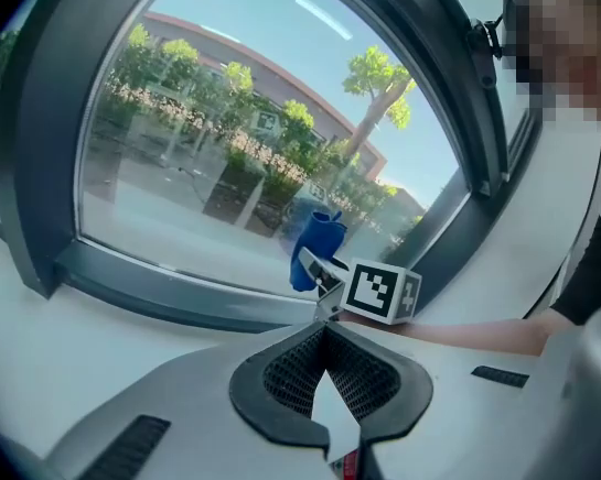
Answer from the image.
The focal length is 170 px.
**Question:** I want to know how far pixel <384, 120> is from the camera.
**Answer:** Approx. 28.5cm.

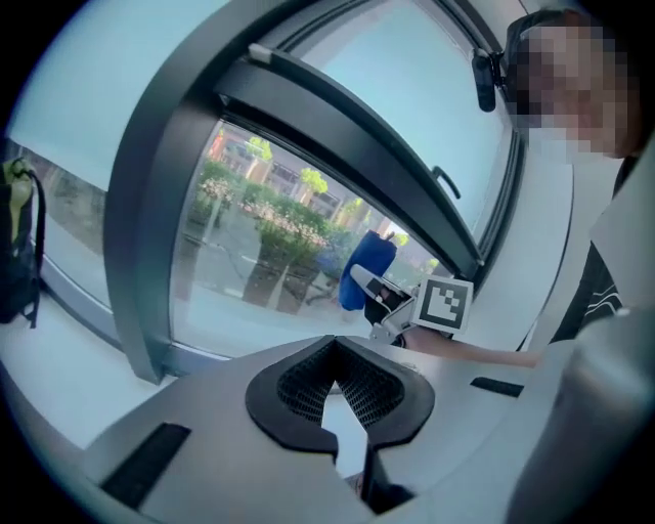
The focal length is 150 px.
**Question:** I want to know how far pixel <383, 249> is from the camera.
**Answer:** Approx. 26.0cm.

